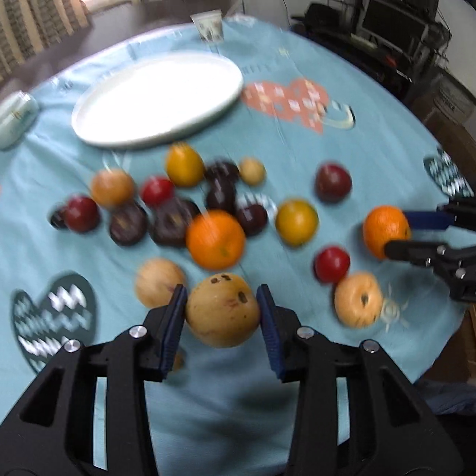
For my lab report, what is the width of the tan fruit near [222, 311], in millimetres? Number only. 34
What distance is the tan fruit near [222, 311] from the camera at, in millimetres? Number only. 93
